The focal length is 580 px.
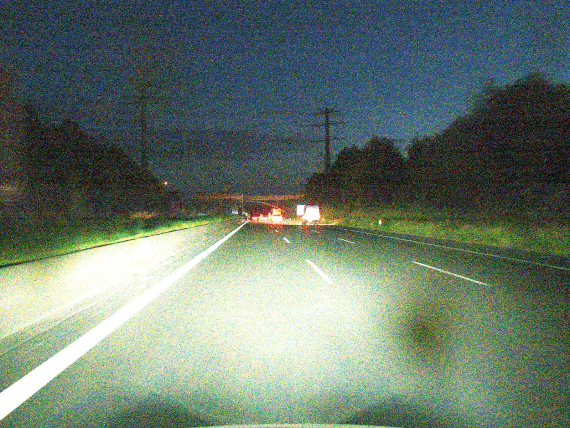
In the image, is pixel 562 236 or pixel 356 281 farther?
pixel 562 236

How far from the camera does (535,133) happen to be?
3427 centimetres

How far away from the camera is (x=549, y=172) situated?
1356 inches

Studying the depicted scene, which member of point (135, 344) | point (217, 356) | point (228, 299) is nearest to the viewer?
point (217, 356)

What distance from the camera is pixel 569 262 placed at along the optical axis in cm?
1893

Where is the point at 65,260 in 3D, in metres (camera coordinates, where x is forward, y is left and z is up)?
(9.71, 3.72, -0.75)

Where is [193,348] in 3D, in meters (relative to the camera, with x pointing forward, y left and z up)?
(6.75, 1.07, -1.51)

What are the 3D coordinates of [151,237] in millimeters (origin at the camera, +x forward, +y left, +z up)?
(18056, 4190, -702)

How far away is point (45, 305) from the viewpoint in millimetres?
8475

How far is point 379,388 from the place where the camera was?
5260 mm

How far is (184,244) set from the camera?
79.7 feet

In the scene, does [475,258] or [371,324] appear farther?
[475,258]

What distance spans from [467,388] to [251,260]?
46.4 feet

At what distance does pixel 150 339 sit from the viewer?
7189mm

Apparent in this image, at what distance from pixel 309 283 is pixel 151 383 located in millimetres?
8118

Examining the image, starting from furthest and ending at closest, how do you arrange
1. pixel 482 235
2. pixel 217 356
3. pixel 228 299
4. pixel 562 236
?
pixel 482 235
pixel 562 236
pixel 228 299
pixel 217 356

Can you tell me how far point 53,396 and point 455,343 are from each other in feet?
15.3

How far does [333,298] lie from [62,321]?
484cm

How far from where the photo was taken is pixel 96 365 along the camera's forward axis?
233 inches

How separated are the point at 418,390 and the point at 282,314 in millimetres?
3926

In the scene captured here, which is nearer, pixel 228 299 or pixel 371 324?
pixel 371 324

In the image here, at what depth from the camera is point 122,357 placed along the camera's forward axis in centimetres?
626

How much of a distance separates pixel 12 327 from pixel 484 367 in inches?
221
